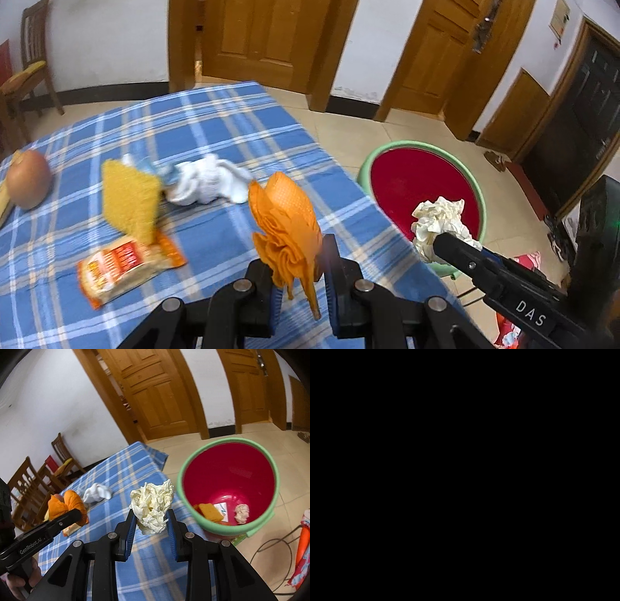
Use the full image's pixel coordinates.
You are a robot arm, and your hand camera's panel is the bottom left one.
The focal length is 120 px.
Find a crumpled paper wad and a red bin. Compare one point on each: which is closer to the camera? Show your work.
Crumpled paper wad: at (152, 506), depth ≈ 11.2 cm
Red bin: at (228, 474), depth ≈ 34.2 cm
Depths: 11.2 < 34.2
Answer: crumpled paper wad
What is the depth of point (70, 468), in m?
1.539
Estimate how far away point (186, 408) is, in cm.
120.1
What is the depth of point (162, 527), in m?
0.104
